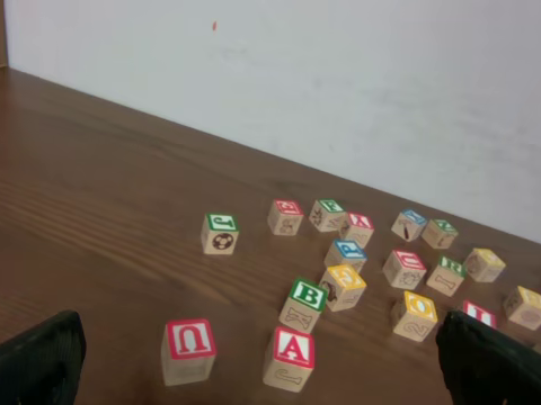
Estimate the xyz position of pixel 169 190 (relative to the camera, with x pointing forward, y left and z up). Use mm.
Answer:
(447, 125, 14)

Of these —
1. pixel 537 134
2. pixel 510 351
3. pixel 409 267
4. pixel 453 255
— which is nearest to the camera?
pixel 510 351

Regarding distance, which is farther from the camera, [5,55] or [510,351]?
[5,55]

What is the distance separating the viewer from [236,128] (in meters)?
0.62

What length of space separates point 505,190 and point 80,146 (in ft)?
2.12

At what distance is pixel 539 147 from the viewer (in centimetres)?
56.1

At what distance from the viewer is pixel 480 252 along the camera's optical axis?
47.2 centimetres

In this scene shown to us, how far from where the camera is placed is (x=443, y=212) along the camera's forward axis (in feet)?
2.05

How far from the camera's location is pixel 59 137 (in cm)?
47.9

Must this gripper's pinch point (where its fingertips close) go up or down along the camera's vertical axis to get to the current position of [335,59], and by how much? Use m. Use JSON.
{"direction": "up", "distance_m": 0.248}

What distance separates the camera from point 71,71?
0.62m

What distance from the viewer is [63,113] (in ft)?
1.78

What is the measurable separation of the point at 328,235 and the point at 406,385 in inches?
7.68

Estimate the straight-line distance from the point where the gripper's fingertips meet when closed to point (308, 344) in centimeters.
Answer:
19.3

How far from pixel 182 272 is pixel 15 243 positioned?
0.478 ft

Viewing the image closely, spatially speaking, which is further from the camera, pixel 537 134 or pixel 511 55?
pixel 537 134

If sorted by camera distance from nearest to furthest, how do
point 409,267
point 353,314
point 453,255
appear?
point 353,314 < point 409,267 < point 453,255

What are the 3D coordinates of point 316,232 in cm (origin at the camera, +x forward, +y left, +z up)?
(46.1, -5.6, -3.7)

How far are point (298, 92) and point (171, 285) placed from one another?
38.0cm

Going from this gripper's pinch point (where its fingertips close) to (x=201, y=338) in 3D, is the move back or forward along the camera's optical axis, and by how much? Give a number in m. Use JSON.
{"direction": "forward", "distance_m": 0.155}

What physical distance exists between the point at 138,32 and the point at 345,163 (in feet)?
1.31

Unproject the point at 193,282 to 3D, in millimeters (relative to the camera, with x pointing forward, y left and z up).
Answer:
(331, 71, -73)

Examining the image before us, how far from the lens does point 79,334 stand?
95mm

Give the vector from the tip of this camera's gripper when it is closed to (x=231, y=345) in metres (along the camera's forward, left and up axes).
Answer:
(0.193, 0.027, -0.080)

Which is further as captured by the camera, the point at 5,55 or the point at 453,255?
the point at 5,55

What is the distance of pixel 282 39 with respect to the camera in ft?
1.79

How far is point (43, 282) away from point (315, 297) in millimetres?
222
